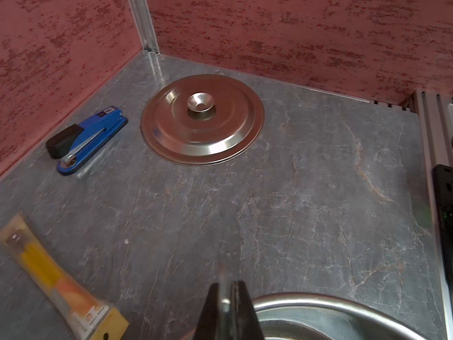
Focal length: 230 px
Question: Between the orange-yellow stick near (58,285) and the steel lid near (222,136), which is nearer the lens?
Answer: orange-yellow stick

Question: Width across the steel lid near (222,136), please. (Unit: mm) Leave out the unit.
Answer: 263

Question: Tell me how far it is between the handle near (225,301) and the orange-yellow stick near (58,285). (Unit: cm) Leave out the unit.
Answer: 32.8

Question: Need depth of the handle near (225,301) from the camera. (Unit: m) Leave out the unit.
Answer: 0.084

